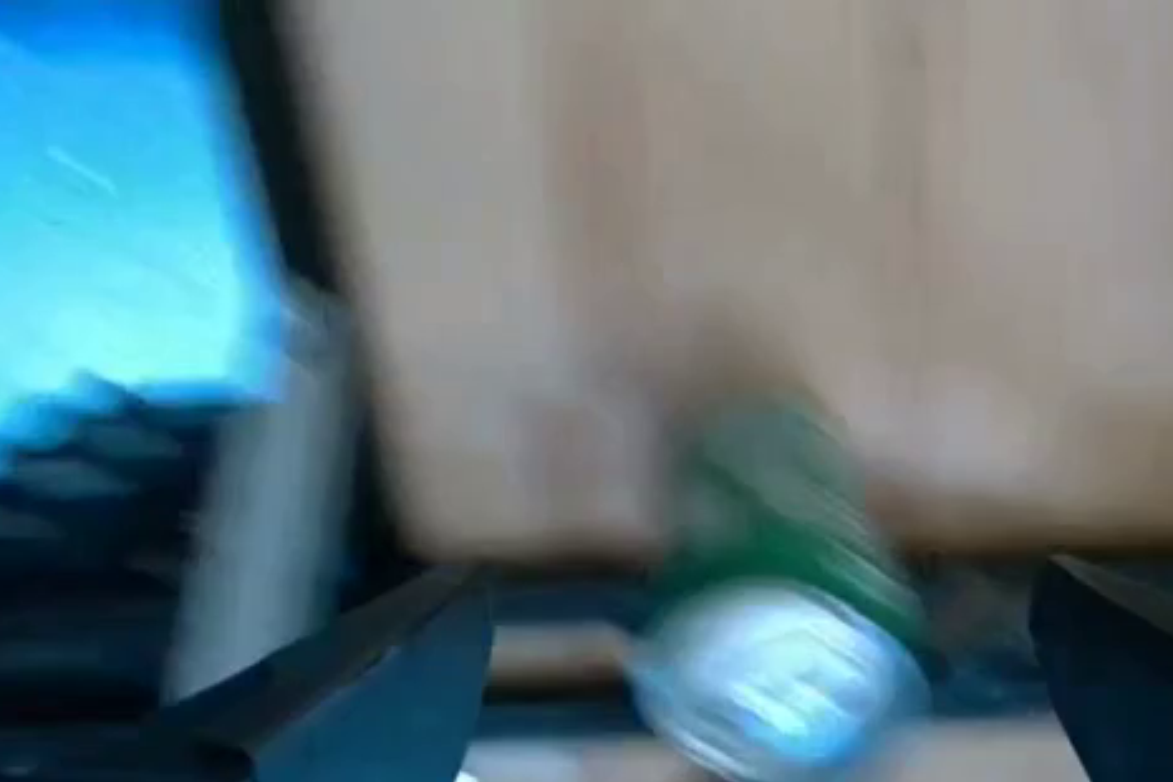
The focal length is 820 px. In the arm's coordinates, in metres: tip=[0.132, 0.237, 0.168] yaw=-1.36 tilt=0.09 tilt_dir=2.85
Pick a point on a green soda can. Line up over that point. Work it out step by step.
Green soda can: pixel (765, 619)
Going straight down, the gripper lands at: (761, 284)
Offset right in the image ~ 0.001 m
Offset up in the image ~ -0.045 m
Image right, in the arm's axes = (cos(yaw), sin(yaw)) = (cos(-1.36), sin(-1.36)) = (0.209, -0.978)
Image up, in the arm's axes = (-sin(yaw), cos(yaw)) = (0.978, 0.209)
Move = offset right * image right + offset up * image up = 0.001 * (0.209, -0.978) + (-0.045) * (0.978, 0.209) = (-0.044, -0.010) m
Goal = tip + move = (0.132, 0.237) + (-0.044, -0.010) = (0.088, 0.227) m
Length of the move = sqrt((-0.044)**2 + (-0.010)**2) = 0.045 m
Lined up to begin with (within 0.02 m)? 0.045 >= 0.02, so no
